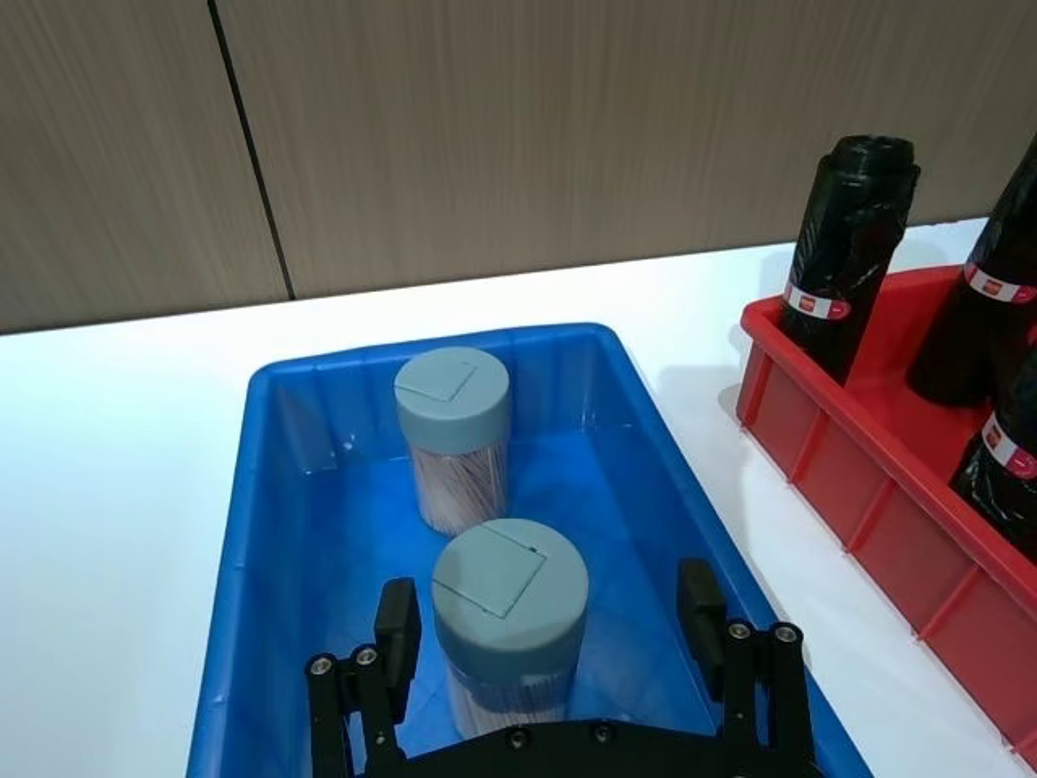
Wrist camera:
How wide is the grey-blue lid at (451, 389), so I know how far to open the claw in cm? 4.5 centimetres.
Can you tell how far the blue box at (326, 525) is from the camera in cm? 30.8 centimetres.
